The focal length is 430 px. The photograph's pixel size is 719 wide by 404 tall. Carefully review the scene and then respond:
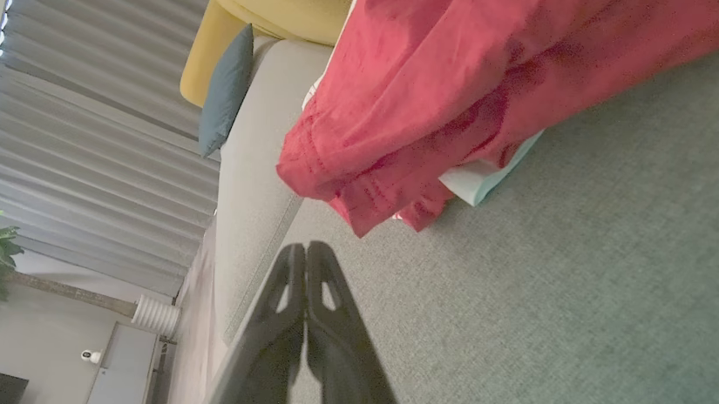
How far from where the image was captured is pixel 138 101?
350.5 centimetres

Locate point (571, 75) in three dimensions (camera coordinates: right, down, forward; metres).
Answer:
(0.067, -0.041, 0.149)

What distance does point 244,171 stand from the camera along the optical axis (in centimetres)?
91.5

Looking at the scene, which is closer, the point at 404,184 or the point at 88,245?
the point at 404,184

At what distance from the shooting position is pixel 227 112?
5.440 feet

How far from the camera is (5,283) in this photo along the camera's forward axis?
3051mm

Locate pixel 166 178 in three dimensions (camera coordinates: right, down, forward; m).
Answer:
(-1.783, -0.218, 3.792)

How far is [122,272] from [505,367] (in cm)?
458.6

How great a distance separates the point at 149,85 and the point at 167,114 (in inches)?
10.79

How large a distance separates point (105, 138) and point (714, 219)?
415.0cm

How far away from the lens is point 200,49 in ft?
8.896

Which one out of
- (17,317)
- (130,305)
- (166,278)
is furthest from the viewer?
(166,278)

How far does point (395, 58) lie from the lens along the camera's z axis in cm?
18.9

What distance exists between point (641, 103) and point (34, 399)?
11.313 feet

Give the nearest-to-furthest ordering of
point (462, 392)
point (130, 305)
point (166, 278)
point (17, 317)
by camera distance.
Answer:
point (462, 392) → point (17, 317) → point (130, 305) → point (166, 278)

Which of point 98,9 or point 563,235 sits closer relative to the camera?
point 563,235

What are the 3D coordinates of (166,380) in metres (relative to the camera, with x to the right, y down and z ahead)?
(-1.390, 1.295, 2.903)

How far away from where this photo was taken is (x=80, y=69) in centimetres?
329.2

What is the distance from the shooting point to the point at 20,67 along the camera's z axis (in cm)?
316.7

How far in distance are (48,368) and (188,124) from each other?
7.270 ft

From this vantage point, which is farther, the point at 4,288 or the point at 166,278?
the point at 166,278

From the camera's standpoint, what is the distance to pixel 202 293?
9.746 ft

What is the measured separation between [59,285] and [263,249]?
3449 millimetres
